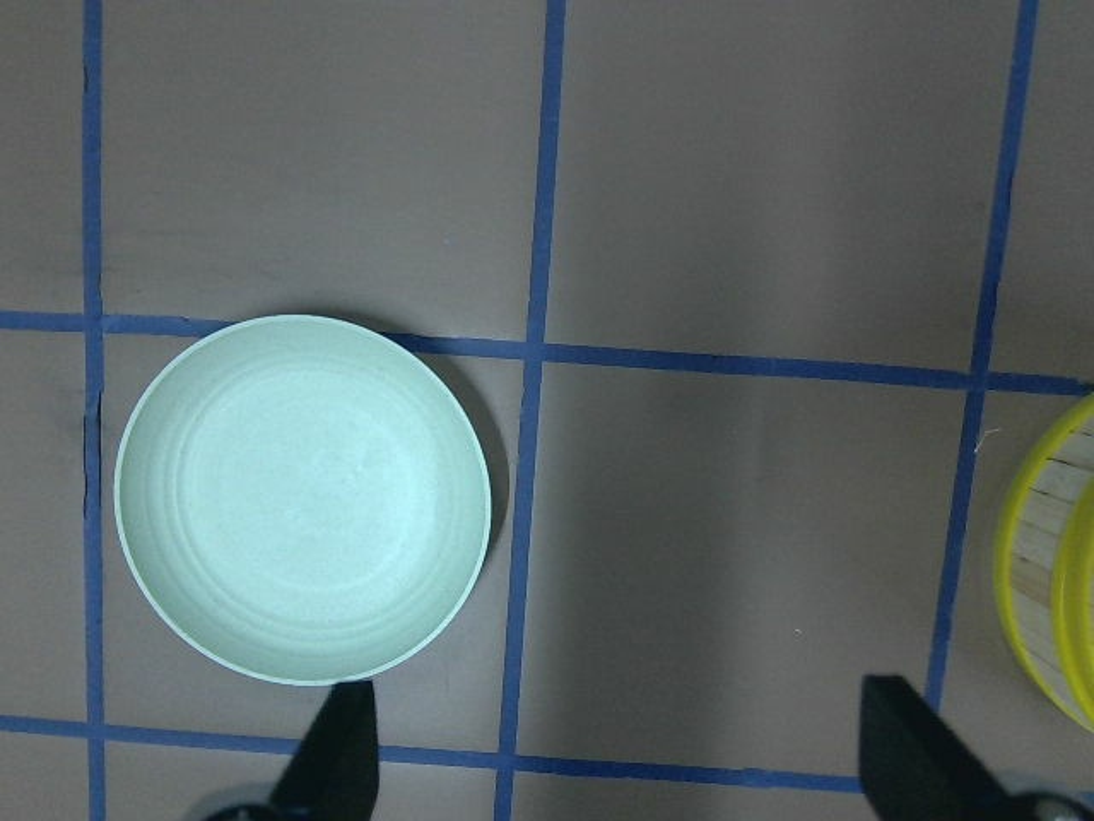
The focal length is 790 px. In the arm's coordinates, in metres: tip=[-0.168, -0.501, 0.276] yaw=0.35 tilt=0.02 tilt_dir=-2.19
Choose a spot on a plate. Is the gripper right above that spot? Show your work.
Plate: at (301, 486)
Spot straight below the gripper: (583, 456)
Offset right in the picture ≈ -0.158 m
Offset up in the picture ≈ -0.015 m
Picture right, in the arm's axes = (cos(yaw), sin(yaw)) = (cos(0.35), sin(0.35)) = (0.939, 0.343)
Picture up, in the arm's axes = (-sin(yaw), cos(yaw)) = (-0.343, 0.939)
Move = offset right × picture right + offset up × picture up = -0.158 × (0.939, 0.343) + (-0.015) × (-0.343, 0.939) = (-0.143, -0.068) m
Target = tip + move = (-0.168, -0.501) + (-0.143, -0.068) = (-0.311, -0.569) m
Length of the move = √((-0.143)² + (-0.068)²) = 0.158 m
Lined up (within 0.02 m)? 0.158 ≥ 0.02, so no
